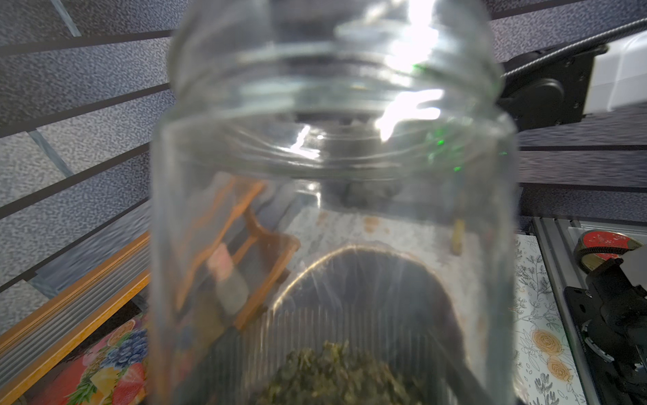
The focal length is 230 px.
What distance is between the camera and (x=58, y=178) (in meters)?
0.366

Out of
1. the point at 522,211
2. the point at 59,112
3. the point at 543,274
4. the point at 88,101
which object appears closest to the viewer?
the point at 59,112

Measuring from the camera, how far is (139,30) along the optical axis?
1.445 feet

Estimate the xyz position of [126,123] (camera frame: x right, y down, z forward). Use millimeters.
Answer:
(-371, -139, 435)

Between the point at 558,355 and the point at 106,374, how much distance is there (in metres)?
0.662

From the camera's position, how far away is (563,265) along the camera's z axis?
19.55 inches

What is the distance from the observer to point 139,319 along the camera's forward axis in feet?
1.156

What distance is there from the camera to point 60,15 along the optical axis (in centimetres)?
35.5

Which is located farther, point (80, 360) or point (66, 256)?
point (66, 256)

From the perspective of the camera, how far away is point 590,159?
50.2 cm

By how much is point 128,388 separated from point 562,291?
72.8cm

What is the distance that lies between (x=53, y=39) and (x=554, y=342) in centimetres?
92.8

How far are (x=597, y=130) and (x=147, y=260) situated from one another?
0.859m

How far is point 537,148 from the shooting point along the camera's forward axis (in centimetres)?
53.4

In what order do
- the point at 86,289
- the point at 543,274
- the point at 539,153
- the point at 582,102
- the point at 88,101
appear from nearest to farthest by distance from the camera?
1. the point at 582,102
2. the point at 86,289
3. the point at 88,101
4. the point at 543,274
5. the point at 539,153

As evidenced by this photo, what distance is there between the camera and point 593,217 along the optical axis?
0.557m

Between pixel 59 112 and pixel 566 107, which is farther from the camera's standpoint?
pixel 59 112

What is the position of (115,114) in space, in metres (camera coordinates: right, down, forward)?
(-0.377, -0.149, 0.420)

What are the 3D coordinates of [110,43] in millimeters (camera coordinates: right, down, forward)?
(-373, -260, 406)

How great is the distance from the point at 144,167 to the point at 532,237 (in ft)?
2.954

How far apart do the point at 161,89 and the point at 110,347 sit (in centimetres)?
44.0

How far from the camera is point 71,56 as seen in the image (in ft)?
1.207

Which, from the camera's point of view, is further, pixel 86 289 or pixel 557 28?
pixel 557 28
